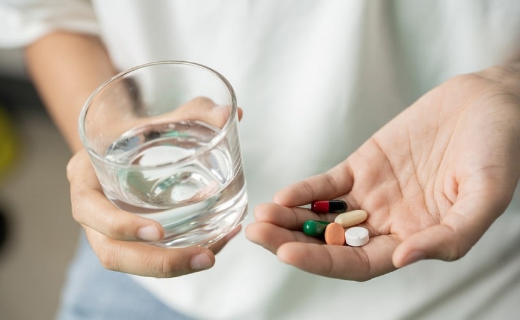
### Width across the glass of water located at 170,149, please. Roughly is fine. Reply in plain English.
Just about 8 cm.

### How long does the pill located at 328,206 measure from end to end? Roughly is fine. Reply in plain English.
Probably 2 cm.

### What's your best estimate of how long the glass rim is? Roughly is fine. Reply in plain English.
I make the glass rim about 8 cm.

